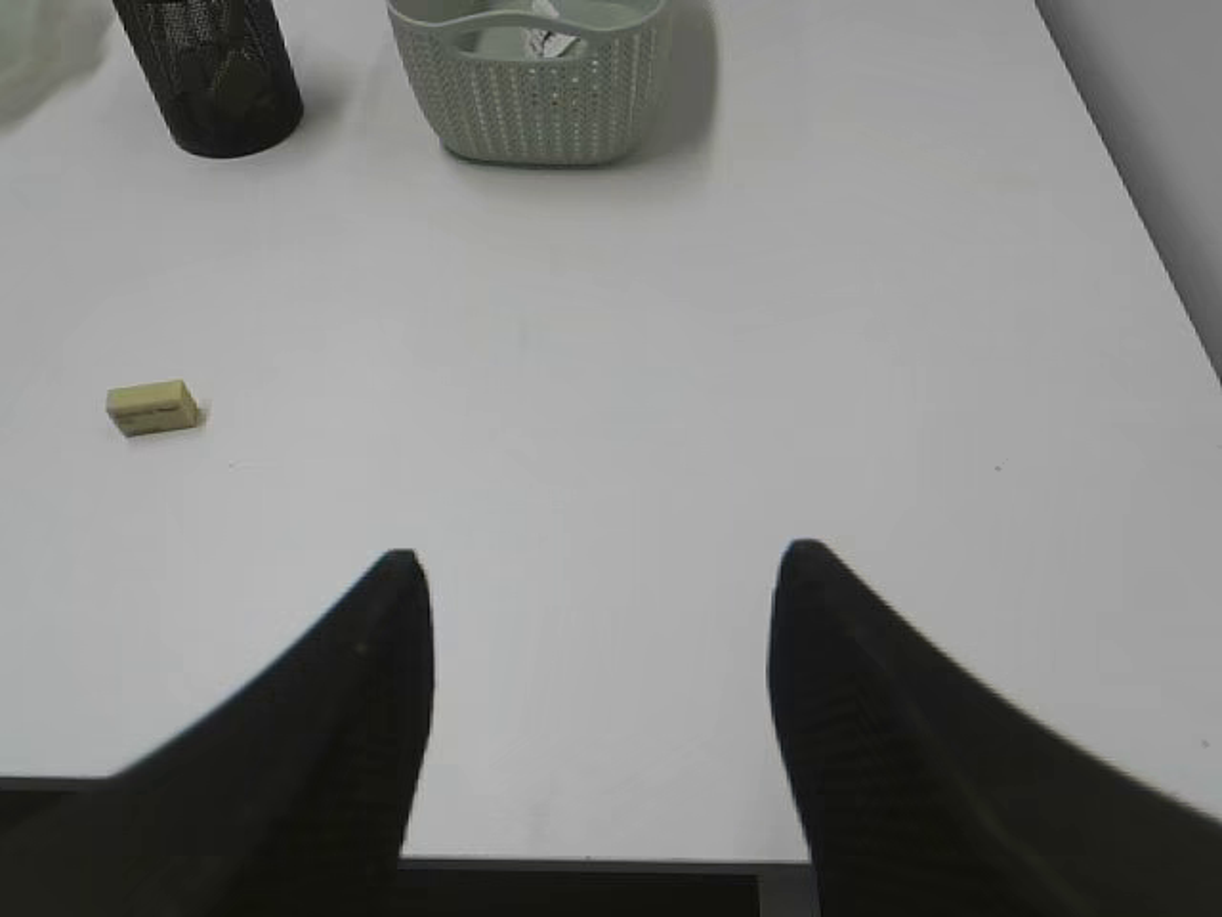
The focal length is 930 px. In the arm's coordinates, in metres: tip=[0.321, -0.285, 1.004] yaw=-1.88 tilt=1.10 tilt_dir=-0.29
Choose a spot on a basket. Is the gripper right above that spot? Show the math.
Basket: at (499, 104)
Spot straight below the gripper: below the picture
Error right in the picture ~ -0.056 m
Error up in the picture ~ 0.378 m
Picture right, in the arm's axes = (cos(yaw), sin(yaw)) = (cos(-1.88), sin(-1.88)) = (-0.304, -0.953)
Picture up, in the arm's axes = (-sin(yaw), cos(yaw)) = (0.953, -0.304)
Move = error right * picture right + error up * picture up = -0.056 * (-0.304, -0.953) + 0.378 * (0.953, -0.304) = (0.377, -0.062) m
Goal = tip + move = (0.321, -0.285) + (0.377, -0.062) = (0.698, -0.347) m
Distance to move = sqrt(0.377**2 + (-0.062)**2) = 0.382 m
Lined up (within 0.02 m)? 0.382 >= 0.02, so no
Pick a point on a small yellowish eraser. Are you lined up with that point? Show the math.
Small yellowish eraser: at (163, 405)
Spot straight below the gripper: below the picture
Error right in the picture ~ -0.195 m
Error up in the picture ~ 0.207 m
Picture right, in the arm's axes = (cos(yaw), sin(yaw)) = (cos(-1.88), sin(-1.88)) = (-0.304, -0.953)
Picture up, in the arm's axes = (-sin(yaw), cos(yaw)) = (0.953, -0.304)
Move = error right * picture right + error up * picture up = -0.195 * (-0.304, -0.953) + 0.207 * (0.953, -0.304) = (0.257, 0.123) m
Goal = tip + move = (0.321, -0.285) + (0.257, 0.123) = (0.578, -0.162) m
Distance to move = sqrt(0.257**2 + 0.123**2) = 0.285 m
Lined up (within 0.02 m)? 0.285 >= 0.02, so no
